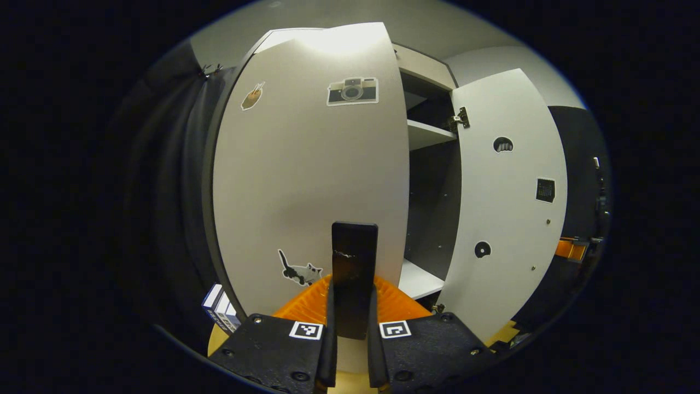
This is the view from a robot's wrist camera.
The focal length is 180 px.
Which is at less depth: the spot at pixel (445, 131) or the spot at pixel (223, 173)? spot at pixel (223, 173)
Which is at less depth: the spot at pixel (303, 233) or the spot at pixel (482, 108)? spot at pixel (303, 233)
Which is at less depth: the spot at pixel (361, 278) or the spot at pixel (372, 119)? spot at pixel (361, 278)
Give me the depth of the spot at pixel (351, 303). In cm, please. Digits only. 11.1
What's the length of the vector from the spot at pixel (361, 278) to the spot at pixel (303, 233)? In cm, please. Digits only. 6.7
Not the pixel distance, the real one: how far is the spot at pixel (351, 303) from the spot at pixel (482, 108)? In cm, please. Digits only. 37.7
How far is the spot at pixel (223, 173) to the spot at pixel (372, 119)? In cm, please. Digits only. 15.8
